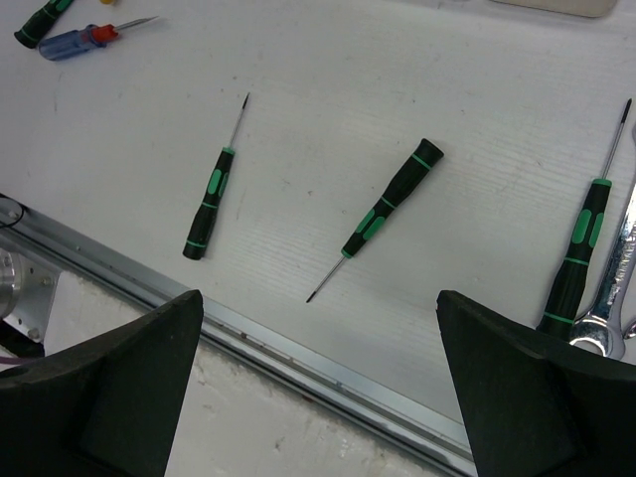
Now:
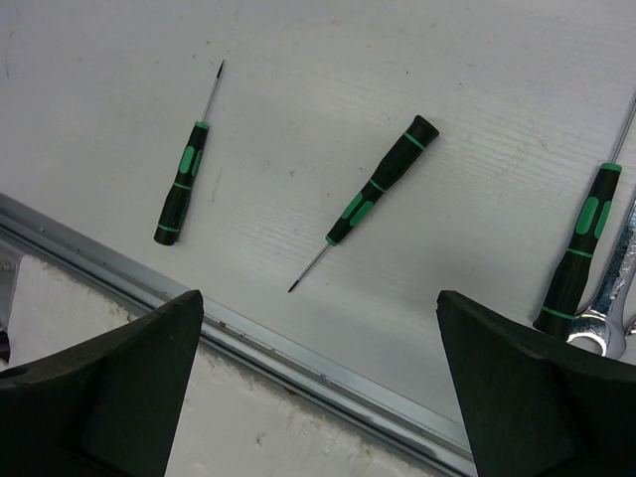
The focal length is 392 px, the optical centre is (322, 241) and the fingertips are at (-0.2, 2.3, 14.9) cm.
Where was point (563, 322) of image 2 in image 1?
[564, 326]
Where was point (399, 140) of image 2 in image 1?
[408, 161]
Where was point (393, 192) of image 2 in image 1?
[403, 208]
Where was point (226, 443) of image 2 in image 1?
[246, 449]
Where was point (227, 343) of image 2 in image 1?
[247, 353]
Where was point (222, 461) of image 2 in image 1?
[242, 466]
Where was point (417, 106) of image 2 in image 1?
[424, 131]
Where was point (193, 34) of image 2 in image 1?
[221, 71]
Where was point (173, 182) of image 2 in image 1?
[201, 202]
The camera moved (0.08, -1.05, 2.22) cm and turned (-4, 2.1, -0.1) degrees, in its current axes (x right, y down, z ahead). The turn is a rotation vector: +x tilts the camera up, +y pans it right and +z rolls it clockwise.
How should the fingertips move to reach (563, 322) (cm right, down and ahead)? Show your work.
Same point in image 1: (564, 326)
Lens distortion: small
Without the rotation = (564, 326) rotated by (4, -2.1, 0.1) degrees = (542, 297)
Shift in y = 297 - 322 = -25 px
Pixels from centre = 297 - 241 = 56 px
Depth = (focal length * move down - pixels from centre * move ahead) / shift = (392 * (-1.05) - 56 * 2.22) / (-25) = (-411.6 - 124.32) / (-25) = -535.92 / (-25) = 21.4 cm
Right of the camera: about 13.3 cm
Down from the camera: about 4.5 cm
From the fingertips = (right, down, depth) - fingertips = (13.3, 4.5, 21.4) - (-0.2, 2.3, 14.9) = (13.5, 2.2, 6.5) cm
Between the fingers? no
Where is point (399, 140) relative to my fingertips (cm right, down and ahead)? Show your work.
Same point in image 1: (408, 161)
Lens distortion: small
Without the rotation = (408, 161) rotated by (4, -2.1, 0.1) degrees = (395, 133)
Shift in y = 133 - 140 = -7 px, too small to triangulate
Depth: about 23.6 cm
Right of the camera = (x - centre x) * depth / focal length = (399 - 322) * 23.6 / 392 = 4.6 cm
Down from the camera = (y - centre y) * depth / focal length = (140 - 241) * 23.6 / 392 = -6.1 cm
From the fingertips = (right, down, depth) - fingertips = (4.6, -6.1, 23.6) - (-0.2, 2.3, 14.9) = (4.8, -8.4, 8.7) cm
Between the fingers? no
